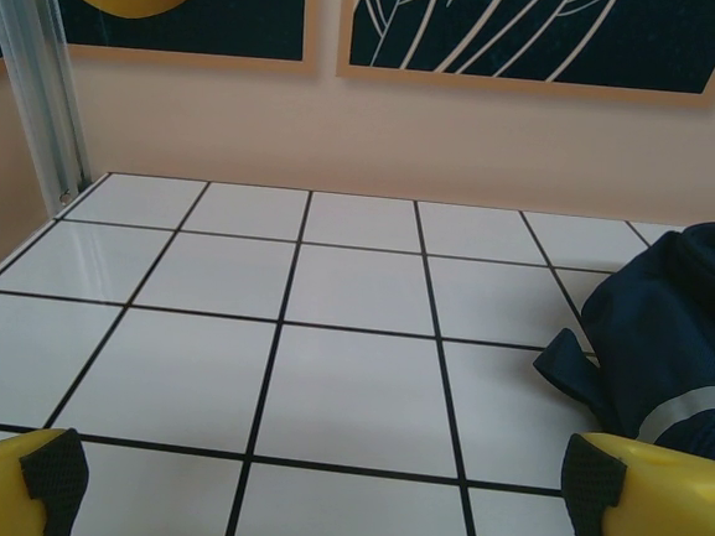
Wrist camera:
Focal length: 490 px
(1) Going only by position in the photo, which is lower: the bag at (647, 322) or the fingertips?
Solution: the fingertips
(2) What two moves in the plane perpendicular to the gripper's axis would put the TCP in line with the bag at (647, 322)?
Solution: 6.0 inches right, 1.8 inches down
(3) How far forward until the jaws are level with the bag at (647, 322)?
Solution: 4.9 inches
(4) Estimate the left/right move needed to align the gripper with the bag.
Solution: 6.0 inches right
